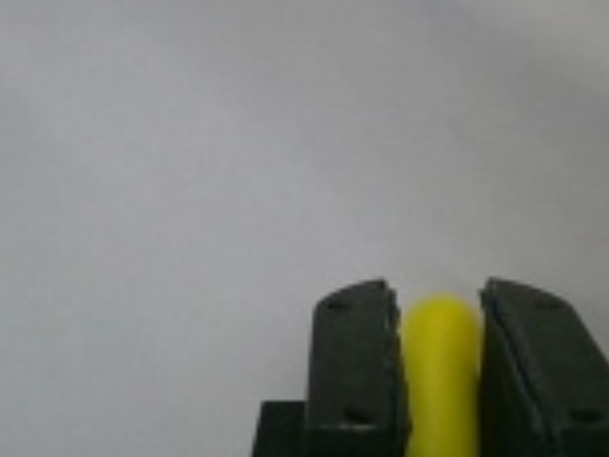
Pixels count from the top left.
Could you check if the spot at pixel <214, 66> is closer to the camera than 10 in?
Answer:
Yes
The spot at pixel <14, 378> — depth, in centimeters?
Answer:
Maybe 12.7 cm.
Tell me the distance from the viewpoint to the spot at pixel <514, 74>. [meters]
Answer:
Roughly 0.137 m.
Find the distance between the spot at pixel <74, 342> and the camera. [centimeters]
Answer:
It's about 12.8 cm away.
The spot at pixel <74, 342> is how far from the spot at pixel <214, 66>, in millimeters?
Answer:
They're about 52 mm apart.
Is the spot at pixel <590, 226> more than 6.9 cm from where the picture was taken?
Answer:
Yes
